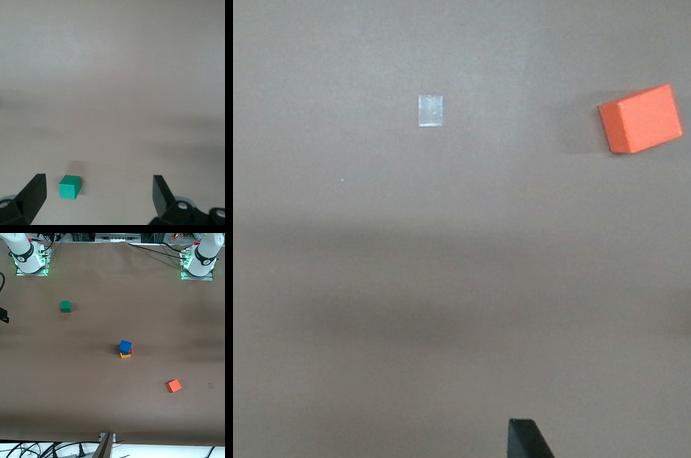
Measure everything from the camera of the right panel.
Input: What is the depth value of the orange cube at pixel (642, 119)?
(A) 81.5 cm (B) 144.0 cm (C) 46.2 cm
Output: C
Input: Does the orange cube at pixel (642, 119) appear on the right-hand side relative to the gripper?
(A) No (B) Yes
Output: B
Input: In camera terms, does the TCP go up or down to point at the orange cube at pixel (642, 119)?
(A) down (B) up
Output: B
